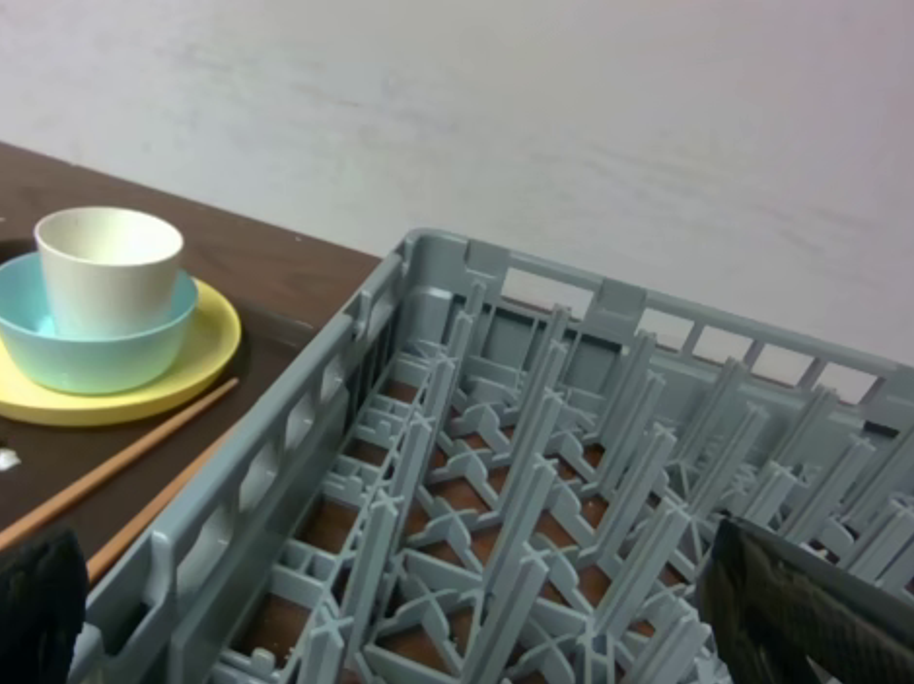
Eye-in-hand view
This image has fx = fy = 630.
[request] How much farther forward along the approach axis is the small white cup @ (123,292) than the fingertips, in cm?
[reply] 24.6
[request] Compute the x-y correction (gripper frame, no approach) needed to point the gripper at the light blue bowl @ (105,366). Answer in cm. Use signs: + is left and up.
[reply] [+15.5, -8.3]
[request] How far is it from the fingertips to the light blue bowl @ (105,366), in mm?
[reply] 297
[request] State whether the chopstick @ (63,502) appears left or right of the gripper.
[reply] left
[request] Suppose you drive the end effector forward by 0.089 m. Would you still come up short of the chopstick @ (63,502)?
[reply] Yes
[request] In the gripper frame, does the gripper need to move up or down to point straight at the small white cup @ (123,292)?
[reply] down
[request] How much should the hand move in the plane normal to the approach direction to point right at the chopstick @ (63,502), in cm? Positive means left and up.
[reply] [+15.1, -11.7]
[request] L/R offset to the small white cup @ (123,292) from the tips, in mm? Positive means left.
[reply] +141
